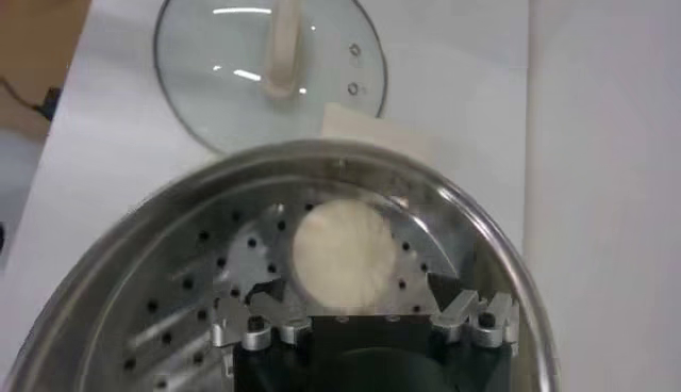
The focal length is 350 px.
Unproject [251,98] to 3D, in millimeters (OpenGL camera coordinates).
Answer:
(-111, 126, -423)

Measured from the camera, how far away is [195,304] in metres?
0.236

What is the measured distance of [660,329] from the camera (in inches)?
14.07

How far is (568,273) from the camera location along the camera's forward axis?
1.503 ft

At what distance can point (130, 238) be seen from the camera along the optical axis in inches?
7.79

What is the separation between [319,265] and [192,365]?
0.350 ft

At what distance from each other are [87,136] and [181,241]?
0.232 m

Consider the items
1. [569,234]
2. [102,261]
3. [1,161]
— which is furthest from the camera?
[1,161]

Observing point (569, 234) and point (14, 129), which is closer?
point (569, 234)

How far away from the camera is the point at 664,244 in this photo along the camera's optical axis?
1.200ft

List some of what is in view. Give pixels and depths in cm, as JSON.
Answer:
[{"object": "tray", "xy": [180, 308], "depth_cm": 23.3}]

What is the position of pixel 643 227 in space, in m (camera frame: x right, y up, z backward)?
(0.334, -0.028, -0.386)

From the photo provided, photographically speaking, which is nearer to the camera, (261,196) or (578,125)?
(261,196)

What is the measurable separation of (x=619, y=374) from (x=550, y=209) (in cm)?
21.5

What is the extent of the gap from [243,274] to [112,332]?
0.085 metres

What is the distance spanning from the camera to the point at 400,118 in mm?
477

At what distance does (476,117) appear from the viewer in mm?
515

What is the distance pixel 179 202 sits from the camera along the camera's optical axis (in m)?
0.214
